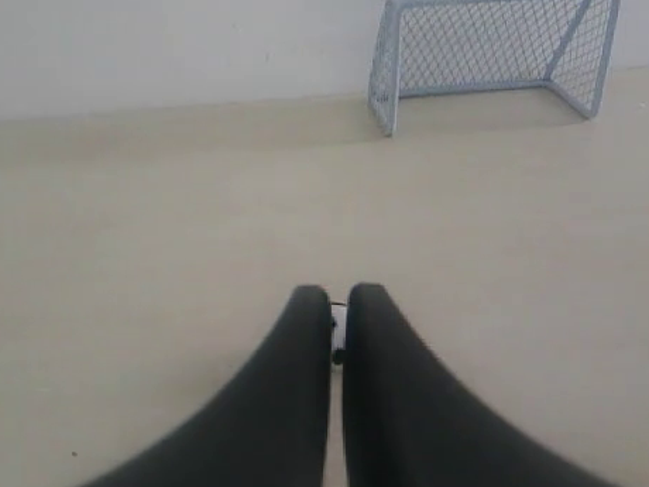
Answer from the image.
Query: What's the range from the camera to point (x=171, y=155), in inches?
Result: Approximately 23.4 in.
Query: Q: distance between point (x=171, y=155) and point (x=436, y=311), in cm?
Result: Approximately 28.8 cm.
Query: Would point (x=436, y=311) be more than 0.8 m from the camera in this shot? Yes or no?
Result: No.
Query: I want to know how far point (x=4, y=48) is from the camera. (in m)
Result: Approximately 0.613 m.
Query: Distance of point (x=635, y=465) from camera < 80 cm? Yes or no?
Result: Yes.
